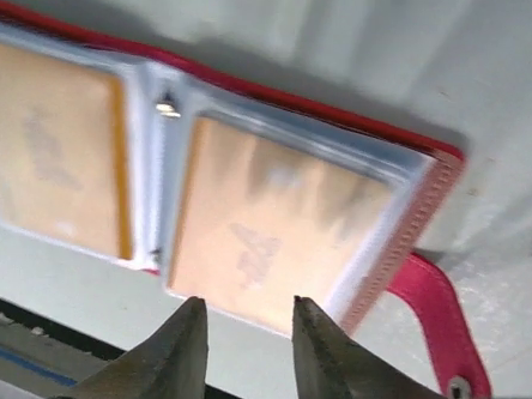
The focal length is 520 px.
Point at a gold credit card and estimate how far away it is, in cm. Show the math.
Pixel: (279, 210)
Endpoints: (182, 201), (348, 263)
Apparent size = √((348 − 182)² + (263 − 201)²) = 177 px
Real size ≈ 5.5 cm
Distance = focal length × real size / apparent size = 520 × 5.5 / 177 = 16.2 cm
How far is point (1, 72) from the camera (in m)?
0.15
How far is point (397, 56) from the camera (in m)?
0.12
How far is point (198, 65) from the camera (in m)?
0.13
